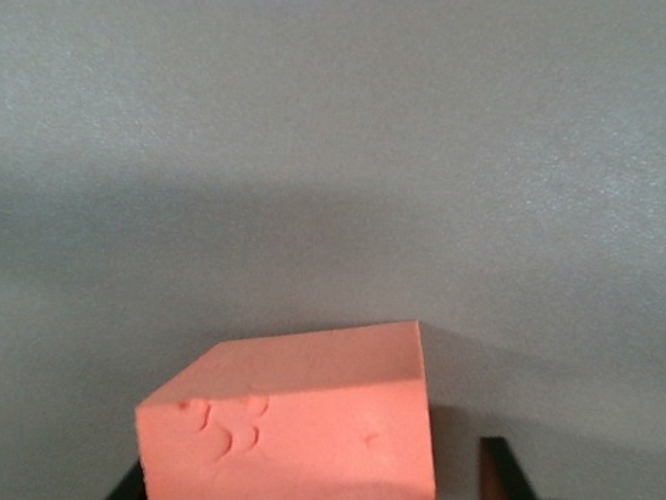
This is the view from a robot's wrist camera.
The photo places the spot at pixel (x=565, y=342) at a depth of 16.5 centimetres.
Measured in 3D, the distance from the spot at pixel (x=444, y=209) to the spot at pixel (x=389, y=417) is 7.4 centimetres.
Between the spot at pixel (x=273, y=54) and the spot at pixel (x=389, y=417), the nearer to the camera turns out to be the spot at pixel (x=389, y=417).
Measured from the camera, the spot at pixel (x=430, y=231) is 16.7 centimetres away.
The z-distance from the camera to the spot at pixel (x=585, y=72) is 15.8 centimetres.
